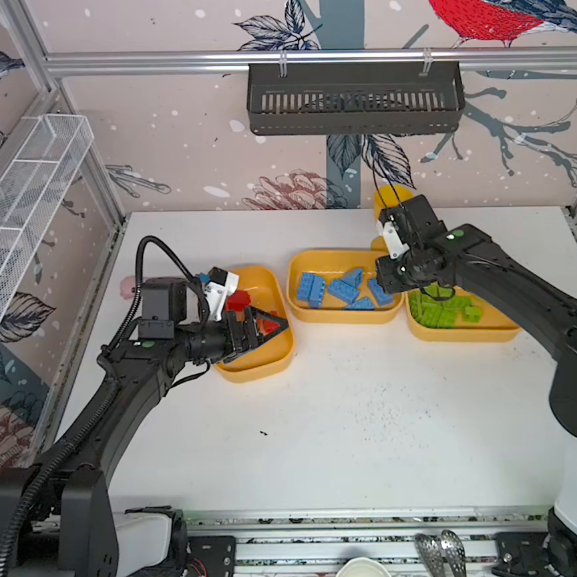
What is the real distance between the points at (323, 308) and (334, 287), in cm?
5.4
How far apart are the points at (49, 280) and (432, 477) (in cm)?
85.1
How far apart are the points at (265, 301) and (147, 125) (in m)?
0.484
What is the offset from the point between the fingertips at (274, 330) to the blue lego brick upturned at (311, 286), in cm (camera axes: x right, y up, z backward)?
5.7, 5.9, -24.6
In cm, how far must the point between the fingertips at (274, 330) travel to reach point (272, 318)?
5.9
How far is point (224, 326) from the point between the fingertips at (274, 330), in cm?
10.4
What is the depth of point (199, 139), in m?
1.133
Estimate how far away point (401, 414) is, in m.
0.903
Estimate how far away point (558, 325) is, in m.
0.533
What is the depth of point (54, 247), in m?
1.031
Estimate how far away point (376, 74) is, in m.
0.967
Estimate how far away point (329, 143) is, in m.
1.153
